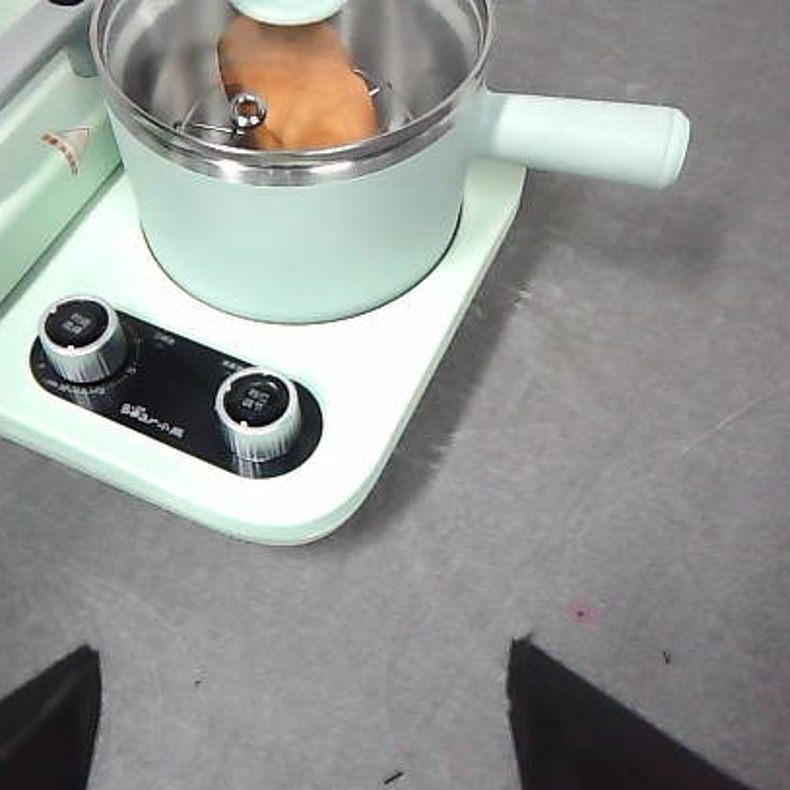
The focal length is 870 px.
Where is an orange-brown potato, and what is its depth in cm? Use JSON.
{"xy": [299, 68], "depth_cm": 34.8}
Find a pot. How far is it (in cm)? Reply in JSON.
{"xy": [282, 237], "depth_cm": 34.0}
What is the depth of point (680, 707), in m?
0.352
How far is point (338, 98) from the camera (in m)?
0.345
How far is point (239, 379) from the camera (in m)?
0.350
